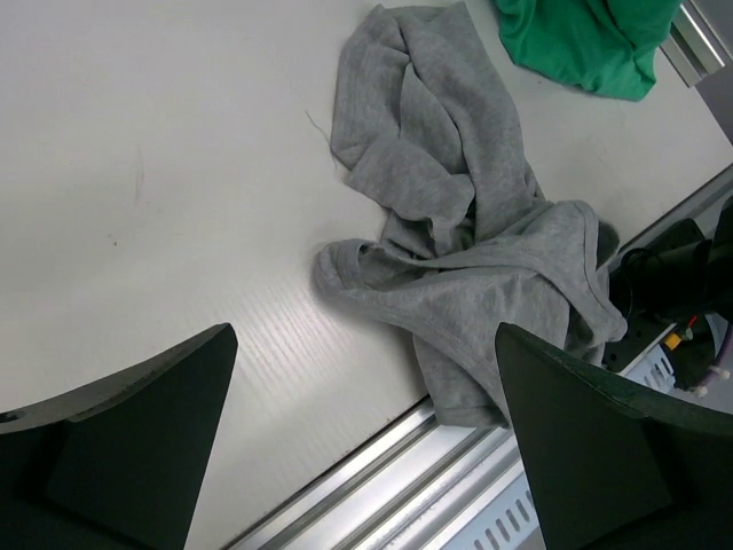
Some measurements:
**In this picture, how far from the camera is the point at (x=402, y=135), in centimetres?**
Close to 38.2 centimetres.

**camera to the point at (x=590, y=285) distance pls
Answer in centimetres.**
34.2 centimetres, roughly.

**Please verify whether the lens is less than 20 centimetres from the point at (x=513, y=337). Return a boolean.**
True

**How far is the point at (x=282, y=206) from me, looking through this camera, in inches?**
13.2 inches from the camera.

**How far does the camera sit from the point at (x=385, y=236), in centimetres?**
Close to 35.0 centimetres.

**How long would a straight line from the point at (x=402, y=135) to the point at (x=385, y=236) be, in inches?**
Close to 3.8 inches.

